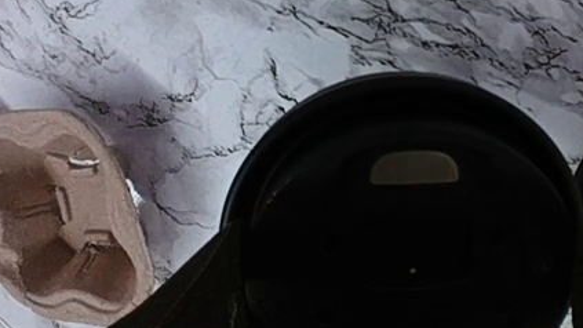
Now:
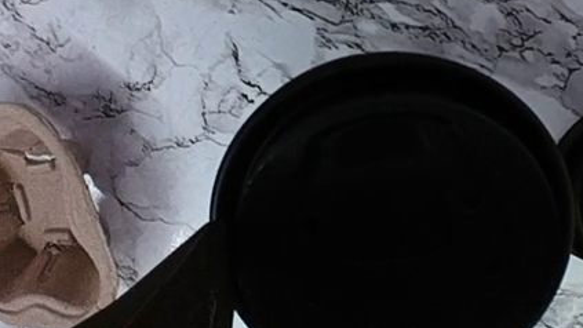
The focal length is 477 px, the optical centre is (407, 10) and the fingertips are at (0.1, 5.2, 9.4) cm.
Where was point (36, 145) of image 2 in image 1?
[80, 150]
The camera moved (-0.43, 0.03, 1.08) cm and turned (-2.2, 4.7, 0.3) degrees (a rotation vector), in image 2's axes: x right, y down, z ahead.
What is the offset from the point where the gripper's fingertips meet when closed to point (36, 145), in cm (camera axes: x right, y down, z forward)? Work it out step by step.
In image 1: (80, 150)
Lens distortion: too large to triangulate
Depth by eye ≈ 15.7 cm
Right of the camera ≈ -16.1 cm
Down from the camera ≈ 5.9 cm
Offset = (right, down, depth) − fingertips = (-16.1, 5.9, 15.7) − (0.1, 5.2, 9.4) = (-16.2, 0.7, 6.3) cm
Would the fingertips close on that exact spot? no
